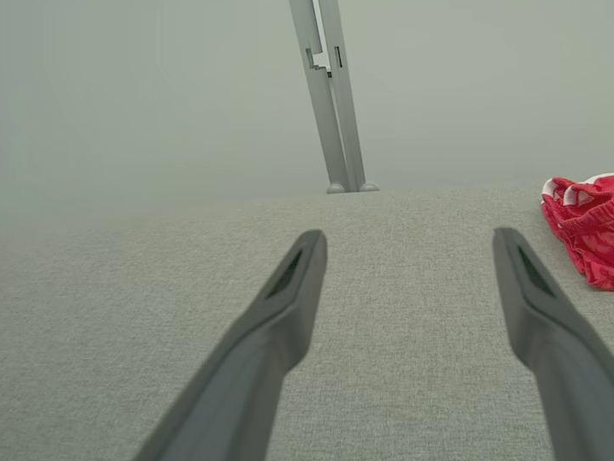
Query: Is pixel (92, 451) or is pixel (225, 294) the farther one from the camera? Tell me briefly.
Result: Pixel (225, 294) is more distant.
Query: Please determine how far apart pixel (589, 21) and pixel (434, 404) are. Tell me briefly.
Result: Roughly 649 millimetres in a straight line.
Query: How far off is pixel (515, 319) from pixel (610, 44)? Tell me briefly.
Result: Estimated: 732 millimetres.
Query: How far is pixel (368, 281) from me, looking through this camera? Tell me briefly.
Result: 360 millimetres or so.
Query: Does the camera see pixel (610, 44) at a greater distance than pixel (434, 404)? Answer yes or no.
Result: Yes.
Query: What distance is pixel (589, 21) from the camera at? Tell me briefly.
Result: About 573 millimetres from the camera.
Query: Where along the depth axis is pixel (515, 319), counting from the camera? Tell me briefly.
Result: 83 millimetres.
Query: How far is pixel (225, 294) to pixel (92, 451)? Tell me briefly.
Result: Straight line: 140 millimetres.
